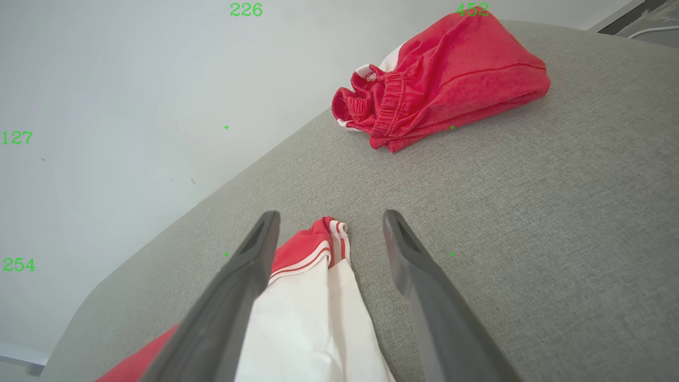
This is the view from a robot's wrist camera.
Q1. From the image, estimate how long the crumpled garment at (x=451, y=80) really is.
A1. close to 0.184 m

